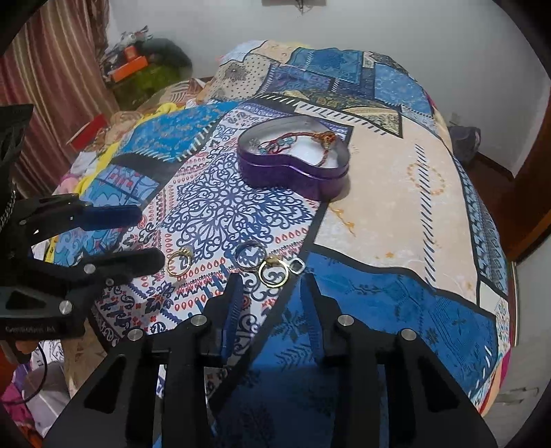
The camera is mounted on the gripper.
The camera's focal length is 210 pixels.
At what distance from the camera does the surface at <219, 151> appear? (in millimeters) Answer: 238
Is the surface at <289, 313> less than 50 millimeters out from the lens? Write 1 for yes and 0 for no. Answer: 0
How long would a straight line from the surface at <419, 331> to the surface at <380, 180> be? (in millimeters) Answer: 152
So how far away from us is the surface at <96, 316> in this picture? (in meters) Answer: 0.108
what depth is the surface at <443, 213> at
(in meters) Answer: 0.165
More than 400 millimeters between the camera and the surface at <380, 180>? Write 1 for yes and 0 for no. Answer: 0
